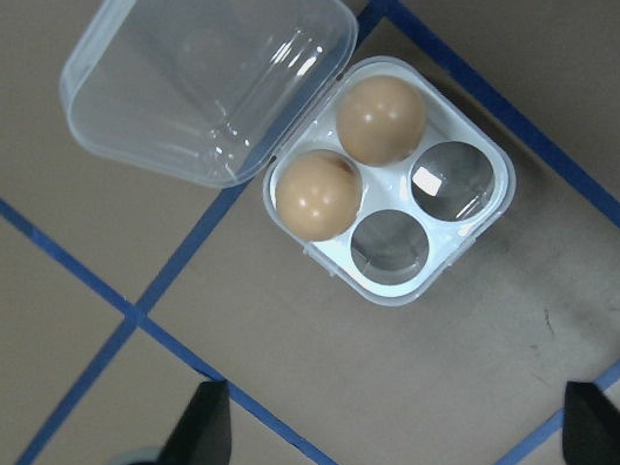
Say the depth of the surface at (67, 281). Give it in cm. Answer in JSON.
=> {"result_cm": 35.6}
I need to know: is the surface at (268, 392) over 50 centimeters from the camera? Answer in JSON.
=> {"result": false}
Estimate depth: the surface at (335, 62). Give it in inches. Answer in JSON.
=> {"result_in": 11.2}
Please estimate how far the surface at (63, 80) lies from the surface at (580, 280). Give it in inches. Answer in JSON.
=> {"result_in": 12.3}
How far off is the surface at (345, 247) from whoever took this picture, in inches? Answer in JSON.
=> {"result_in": 11.2}
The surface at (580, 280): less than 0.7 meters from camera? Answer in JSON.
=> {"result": true}
